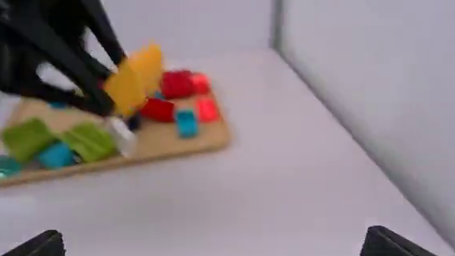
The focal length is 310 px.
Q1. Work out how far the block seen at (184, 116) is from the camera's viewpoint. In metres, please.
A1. about 0.524 metres

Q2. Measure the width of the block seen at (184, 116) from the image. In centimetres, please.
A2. about 3.2 centimetres

